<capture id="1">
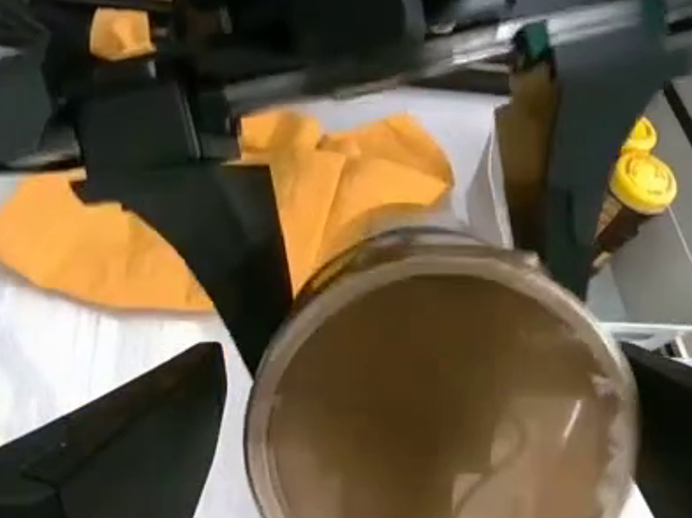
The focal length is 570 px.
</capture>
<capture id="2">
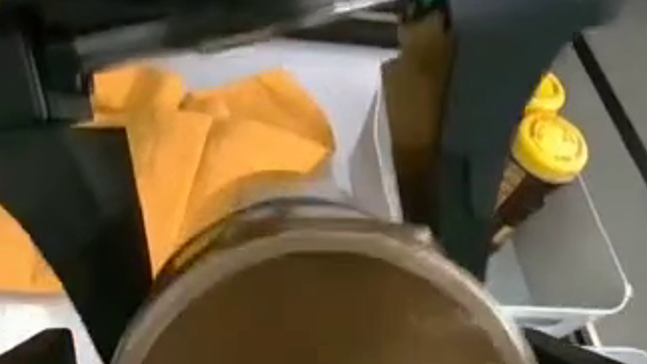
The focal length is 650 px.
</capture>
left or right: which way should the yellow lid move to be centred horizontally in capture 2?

left

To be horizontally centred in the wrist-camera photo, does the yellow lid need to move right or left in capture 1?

left

